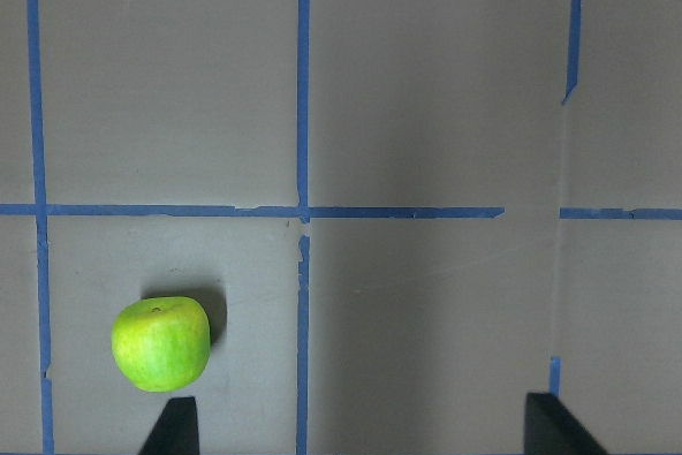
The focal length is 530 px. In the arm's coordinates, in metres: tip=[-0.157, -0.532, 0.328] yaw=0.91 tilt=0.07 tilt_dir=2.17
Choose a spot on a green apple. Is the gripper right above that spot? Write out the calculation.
Green apple: pixel (161, 342)
Going straight down, the gripper lands at: (325, 260)
Gap right in the picture ≈ -0.135 m
Gap up in the picture ≈ -0.056 m
Picture right, in the arm's axes = (cos(yaw), sin(yaw)) = (cos(0.91), sin(0.91)) = (0.614, 0.790)
Picture up, in the arm's axes = (-sin(yaw), cos(yaw)) = (-0.790, 0.614)
Move = gap right × picture right + gap up × picture up = -0.135 × (0.614, 0.790) + (-0.056) × (-0.790, 0.614) = (-0.039, -0.141) m
New position = tip + move = (-0.157, -0.532) + (-0.039, -0.141) = (-0.196, -0.673) m
Length of the move = √((-0.039)² + (-0.141)²) = 0.146 m
Lined up (within 0.02 m)? 0.146 ≥ 0.02, so no
